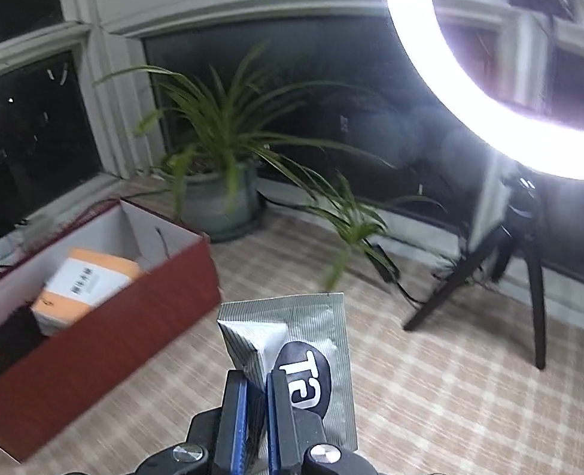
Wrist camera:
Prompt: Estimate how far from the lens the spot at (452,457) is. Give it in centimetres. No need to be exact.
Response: about 27 cm

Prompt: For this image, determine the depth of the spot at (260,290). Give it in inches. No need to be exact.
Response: about 18 in

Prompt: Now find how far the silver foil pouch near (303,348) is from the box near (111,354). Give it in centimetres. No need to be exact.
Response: about 28 cm

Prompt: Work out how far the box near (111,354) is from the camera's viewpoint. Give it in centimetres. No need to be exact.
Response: about 32 cm

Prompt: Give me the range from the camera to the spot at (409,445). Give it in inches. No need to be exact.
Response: about 11 in

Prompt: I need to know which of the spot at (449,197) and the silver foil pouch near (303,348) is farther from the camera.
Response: the spot at (449,197)

